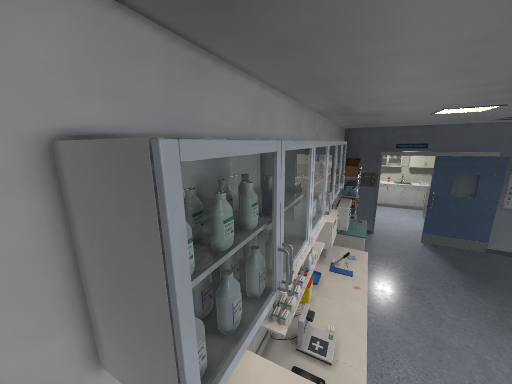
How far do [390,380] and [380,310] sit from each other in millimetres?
1029

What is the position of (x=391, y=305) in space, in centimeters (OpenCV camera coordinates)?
(204.2, 171.0, 319.2)

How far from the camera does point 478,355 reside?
2.433 m

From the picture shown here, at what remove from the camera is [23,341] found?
0.422 m

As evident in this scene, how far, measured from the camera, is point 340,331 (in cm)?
173.3

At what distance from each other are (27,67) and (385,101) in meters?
2.203

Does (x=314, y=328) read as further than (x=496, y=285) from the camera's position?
No

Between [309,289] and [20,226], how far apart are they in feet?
6.625

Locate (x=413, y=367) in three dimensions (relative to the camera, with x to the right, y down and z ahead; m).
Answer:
(1.720, 1.917, 2.314)

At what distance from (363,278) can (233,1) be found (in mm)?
2693

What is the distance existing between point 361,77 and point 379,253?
458.6 cm

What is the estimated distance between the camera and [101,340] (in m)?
0.521

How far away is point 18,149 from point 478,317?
4.739 m

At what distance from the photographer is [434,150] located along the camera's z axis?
4698mm

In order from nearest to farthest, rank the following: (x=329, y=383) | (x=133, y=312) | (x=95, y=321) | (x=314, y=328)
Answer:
(x=133, y=312)
(x=95, y=321)
(x=329, y=383)
(x=314, y=328)

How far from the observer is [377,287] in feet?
11.779

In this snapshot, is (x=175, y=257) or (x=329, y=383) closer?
(x=175, y=257)

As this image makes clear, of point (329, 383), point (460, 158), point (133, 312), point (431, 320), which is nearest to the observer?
point (133, 312)

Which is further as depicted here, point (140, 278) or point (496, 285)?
point (496, 285)

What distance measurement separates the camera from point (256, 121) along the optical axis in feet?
3.926

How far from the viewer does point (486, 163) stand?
4.315 metres

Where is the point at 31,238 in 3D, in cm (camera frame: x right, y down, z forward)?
(-44.4, 9.2, 41.9)

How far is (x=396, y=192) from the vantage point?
7.683m
